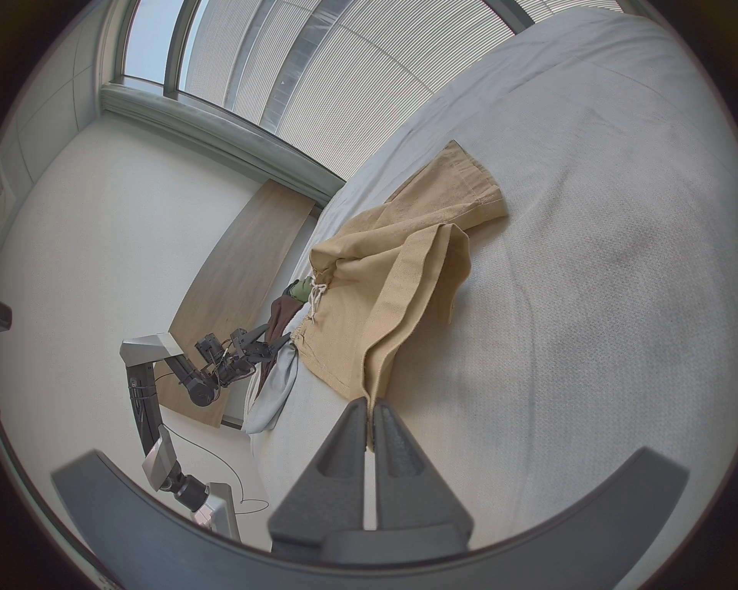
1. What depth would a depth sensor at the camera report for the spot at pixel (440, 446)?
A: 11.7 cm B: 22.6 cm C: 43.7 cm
A
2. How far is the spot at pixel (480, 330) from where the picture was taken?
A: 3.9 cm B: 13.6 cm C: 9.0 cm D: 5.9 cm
B
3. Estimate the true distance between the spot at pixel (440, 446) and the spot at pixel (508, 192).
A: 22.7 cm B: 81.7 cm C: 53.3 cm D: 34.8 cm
A
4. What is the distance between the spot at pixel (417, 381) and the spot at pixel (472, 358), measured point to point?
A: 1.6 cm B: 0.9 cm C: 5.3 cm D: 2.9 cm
C
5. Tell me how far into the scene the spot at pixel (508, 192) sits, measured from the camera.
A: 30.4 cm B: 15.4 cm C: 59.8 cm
B
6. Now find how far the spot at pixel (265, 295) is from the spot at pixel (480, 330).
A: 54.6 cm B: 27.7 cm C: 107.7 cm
C
